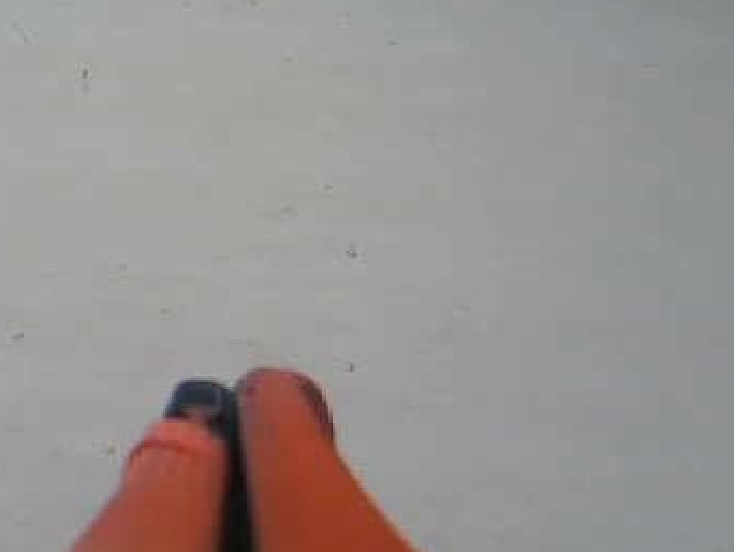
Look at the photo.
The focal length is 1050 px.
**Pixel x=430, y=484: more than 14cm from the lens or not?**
yes

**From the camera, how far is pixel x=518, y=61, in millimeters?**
554mm

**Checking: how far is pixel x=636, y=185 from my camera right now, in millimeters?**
475mm

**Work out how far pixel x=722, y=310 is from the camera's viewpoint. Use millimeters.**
417mm

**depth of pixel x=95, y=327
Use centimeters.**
37.0cm

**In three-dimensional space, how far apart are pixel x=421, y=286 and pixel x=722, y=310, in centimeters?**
11.1cm

